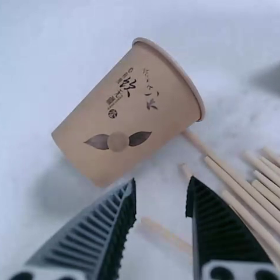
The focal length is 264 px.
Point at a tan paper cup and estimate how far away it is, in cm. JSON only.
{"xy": [127, 111], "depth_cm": 14.1}
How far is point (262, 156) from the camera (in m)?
0.172
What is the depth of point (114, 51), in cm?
23.3
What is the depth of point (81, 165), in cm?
14.2
